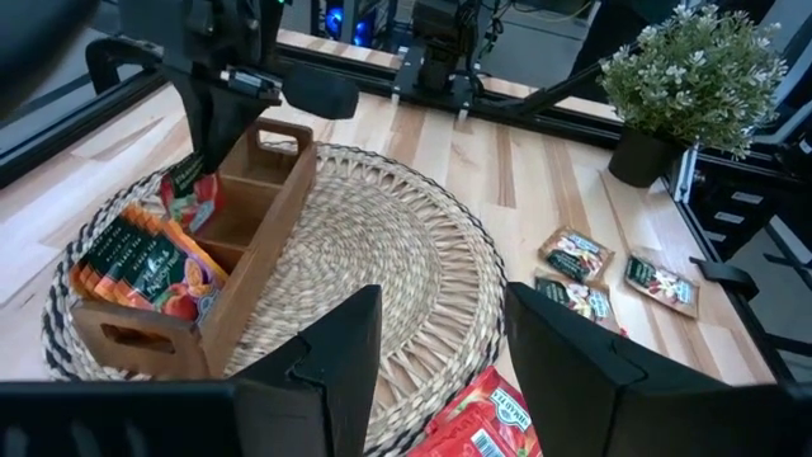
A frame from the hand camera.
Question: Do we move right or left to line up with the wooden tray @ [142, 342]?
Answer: From what I can see, left.

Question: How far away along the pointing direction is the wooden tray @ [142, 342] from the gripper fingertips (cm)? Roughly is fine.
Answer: Something like 12 centimetres.

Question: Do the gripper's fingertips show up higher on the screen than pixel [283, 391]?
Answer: Yes.

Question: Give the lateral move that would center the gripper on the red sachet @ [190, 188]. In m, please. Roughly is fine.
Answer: Should be 0.18 metres left.

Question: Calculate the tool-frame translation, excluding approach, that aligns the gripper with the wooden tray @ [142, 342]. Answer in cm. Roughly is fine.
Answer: It's 17 centimetres left and 9 centimetres down.

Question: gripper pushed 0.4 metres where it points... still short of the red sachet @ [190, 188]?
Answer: No.

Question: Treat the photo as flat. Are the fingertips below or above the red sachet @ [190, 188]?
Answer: In the photo, the fingertips are below the red sachet @ [190, 188].

